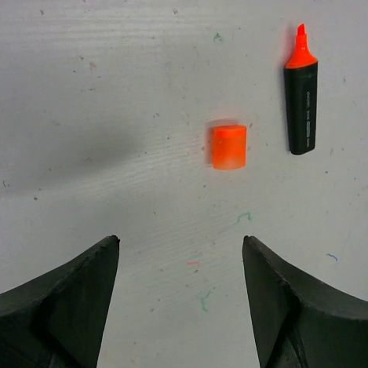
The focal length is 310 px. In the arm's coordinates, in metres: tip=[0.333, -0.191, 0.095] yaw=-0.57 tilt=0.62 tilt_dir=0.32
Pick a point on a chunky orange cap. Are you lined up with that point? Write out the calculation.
Chunky orange cap: pixel (228, 146)
Going straight down, the gripper lands at: (140, 185)
Error right in the picture ≈ 0.064 m
Error up in the picture ≈ 0.024 m
Picture right, in the arm's axes = (cos(yaw), sin(yaw)) = (cos(-0.57), sin(-0.57)) = (0.842, -0.540)
Picture up, in the arm's axes = (-sin(yaw), cos(yaw)) = (0.540, 0.842)
Move = error right × picture right + error up × picture up = 0.064 × (0.842, -0.540) + 0.024 × (0.540, 0.842) = (0.067, -0.014) m
Target = tip + move = (0.333, -0.191) + (0.067, -0.014) = (0.400, -0.205) m
Distance to move = √(0.067² + (-0.014)²) = 0.068 m
Lined up (within 0.02 m)? 0.068 ≥ 0.02, so no
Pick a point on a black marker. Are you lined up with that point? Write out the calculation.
Black marker: pixel (301, 102)
Going straight down, the gripper lands at: (140, 185)
Error right in the picture ≈ 0.129 m
Error up in the picture ≈ 0.055 m
Picture right, in the arm's axes = (cos(yaw), sin(yaw)) = (cos(-0.57), sin(-0.57)) = (0.842, -0.540)
Picture up, in the arm's axes = (-sin(yaw), cos(yaw)) = (0.540, 0.842)
Move = error right × picture right + error up × picture up = 0.129 × (0.842, -0.540) + 0.055 × (0.540, 0.842) = (0.138, -0.023) m
Target = tip + move = (0.333, -0.191) + (0.138, -0.023) = (0.471, -0.214) m
Distance to move = √(0.138² + (-0.023)²) = 0.140 m
Lined up (within 0.02 m)? 0.140 ≥ 0.02, so no
